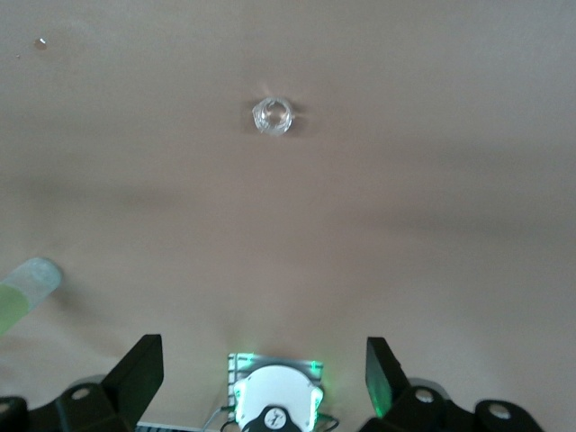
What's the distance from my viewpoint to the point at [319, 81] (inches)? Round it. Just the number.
19
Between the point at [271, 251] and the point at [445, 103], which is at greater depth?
point at [271, 251]
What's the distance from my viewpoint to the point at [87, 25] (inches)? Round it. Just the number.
19
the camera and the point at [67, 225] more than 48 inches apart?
nope
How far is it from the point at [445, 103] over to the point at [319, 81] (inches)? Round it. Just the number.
7
